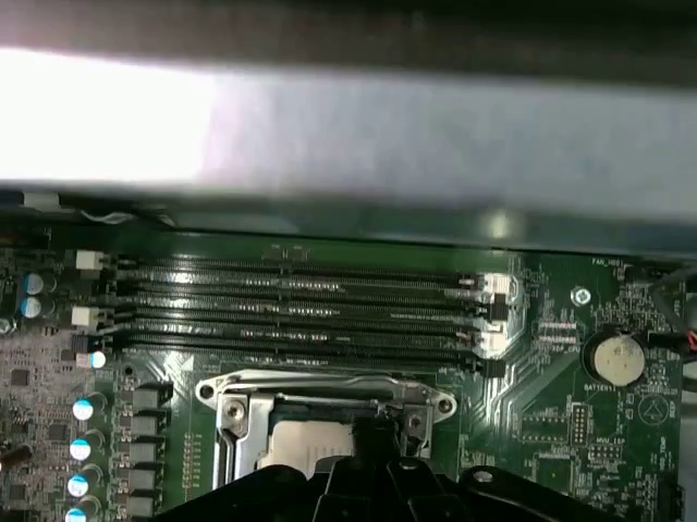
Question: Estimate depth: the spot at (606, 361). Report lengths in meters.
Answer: Maybe 0.167m.

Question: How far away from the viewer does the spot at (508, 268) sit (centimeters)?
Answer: Roughly 17.3cm.

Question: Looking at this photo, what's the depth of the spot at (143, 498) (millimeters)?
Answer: Close to 164mm.

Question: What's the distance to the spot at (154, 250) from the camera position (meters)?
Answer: Roughly 0.171m from the viewpoint.

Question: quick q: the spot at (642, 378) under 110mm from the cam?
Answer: no

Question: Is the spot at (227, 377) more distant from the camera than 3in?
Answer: yes

